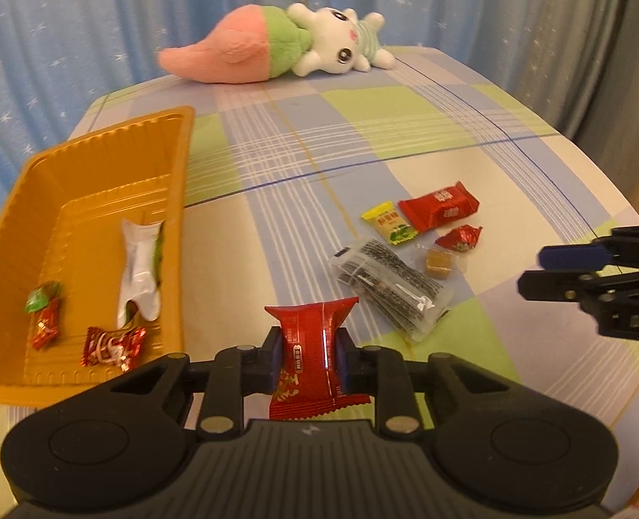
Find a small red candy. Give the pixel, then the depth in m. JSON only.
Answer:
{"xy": [460, 238], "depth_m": 0.239}

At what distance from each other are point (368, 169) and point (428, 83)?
11.50 inches

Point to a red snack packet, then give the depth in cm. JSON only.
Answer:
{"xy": [313, 324], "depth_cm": 14.7}

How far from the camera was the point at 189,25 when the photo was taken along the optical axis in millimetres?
503

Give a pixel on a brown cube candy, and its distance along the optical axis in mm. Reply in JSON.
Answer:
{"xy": [438, 262], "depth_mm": 235}

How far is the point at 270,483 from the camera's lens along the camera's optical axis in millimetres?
44

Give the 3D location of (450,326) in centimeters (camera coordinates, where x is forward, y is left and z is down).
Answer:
(21.4, -9.6, 4.9)

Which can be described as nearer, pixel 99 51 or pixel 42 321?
pixel 42 321

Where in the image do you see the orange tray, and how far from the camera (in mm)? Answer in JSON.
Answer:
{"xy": [177, 192], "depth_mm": 197}

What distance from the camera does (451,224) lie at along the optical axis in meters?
0.271

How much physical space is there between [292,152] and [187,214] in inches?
5.15

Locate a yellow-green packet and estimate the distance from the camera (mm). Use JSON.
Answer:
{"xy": [389, 223], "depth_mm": 258}

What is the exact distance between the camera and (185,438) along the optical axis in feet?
0.175

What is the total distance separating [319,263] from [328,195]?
3.04 inches

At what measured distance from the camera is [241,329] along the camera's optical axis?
0.698ft

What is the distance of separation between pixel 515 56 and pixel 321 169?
0.876 m

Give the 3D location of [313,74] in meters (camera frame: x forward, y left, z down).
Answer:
(0.462, 0.008, -0.307)

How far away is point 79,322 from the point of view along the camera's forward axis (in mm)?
203

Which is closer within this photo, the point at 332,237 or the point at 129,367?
the point at 129,367

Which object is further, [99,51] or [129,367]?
[99,51]

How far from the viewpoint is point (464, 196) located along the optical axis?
0.831 feet

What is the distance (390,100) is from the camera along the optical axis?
1.346 feet

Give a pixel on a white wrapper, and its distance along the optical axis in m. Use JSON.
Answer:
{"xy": [138, 268], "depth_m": 0.206}
